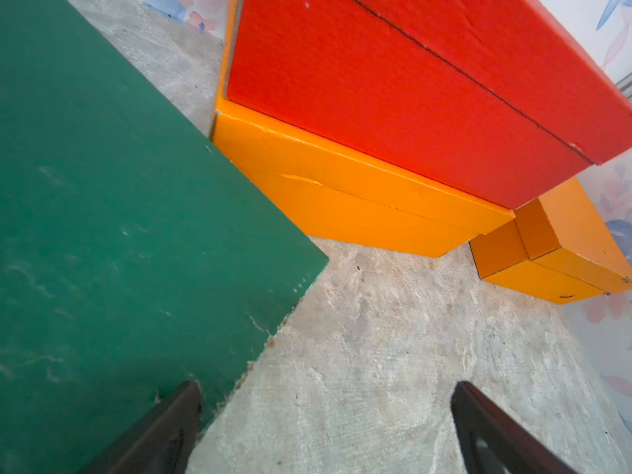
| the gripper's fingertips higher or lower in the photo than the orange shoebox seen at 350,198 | lower |
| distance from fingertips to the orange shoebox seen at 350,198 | 18.1 centimetres |
